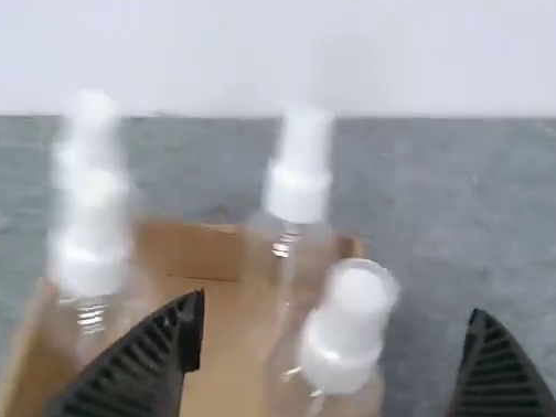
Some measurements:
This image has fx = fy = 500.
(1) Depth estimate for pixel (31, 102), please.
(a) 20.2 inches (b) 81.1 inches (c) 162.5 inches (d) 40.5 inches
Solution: a
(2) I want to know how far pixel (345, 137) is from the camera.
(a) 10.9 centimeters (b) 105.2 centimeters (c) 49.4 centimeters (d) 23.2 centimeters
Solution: c
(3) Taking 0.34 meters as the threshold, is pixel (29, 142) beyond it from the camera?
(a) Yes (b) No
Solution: a
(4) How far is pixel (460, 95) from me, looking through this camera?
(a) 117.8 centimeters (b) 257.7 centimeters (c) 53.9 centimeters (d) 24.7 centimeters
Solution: c
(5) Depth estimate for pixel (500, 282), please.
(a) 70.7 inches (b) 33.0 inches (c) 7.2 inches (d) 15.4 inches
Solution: d
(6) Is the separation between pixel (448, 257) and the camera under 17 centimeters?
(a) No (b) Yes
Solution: a
